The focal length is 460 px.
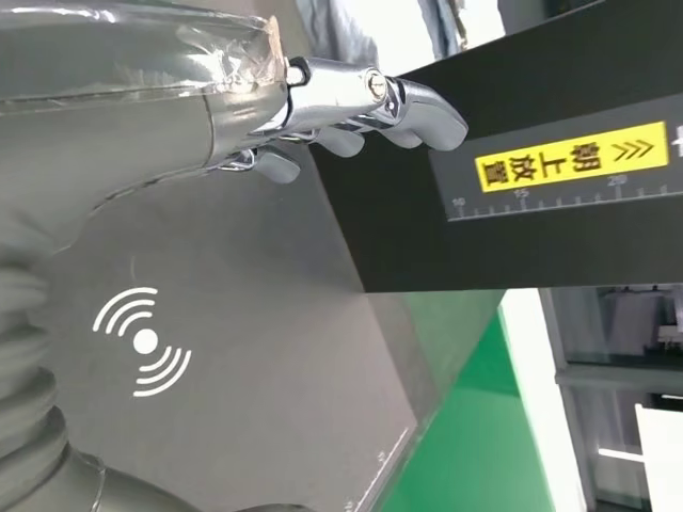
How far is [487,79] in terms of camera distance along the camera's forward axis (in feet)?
0.811

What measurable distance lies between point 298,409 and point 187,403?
0.086 m

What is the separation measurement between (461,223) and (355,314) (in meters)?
0.120

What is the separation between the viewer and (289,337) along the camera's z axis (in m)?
0.313

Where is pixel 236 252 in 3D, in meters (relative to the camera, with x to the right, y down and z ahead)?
(-0.065, -0.002, 0.286)

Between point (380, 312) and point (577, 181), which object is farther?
point (380, 312)

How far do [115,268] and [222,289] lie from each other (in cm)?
6.4

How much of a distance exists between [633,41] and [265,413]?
0.919 ft

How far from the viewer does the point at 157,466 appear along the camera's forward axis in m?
0.231

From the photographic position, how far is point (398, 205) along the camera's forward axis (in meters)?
0.319

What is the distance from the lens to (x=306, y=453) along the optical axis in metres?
0.312

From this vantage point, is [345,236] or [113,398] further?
[345,236]

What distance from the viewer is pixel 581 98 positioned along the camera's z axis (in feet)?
0.738

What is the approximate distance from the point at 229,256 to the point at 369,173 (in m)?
0.112

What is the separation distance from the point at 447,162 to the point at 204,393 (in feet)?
0.648

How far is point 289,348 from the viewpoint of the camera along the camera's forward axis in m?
0.312

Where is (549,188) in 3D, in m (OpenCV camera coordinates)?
(0.117, -0.038, 0.254)

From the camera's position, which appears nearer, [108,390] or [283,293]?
[108,390]

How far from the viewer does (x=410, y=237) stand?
0.326 metres

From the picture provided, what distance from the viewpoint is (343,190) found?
34.0cm

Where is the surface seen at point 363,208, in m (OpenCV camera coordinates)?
(0.016, -0.035, 0.337)
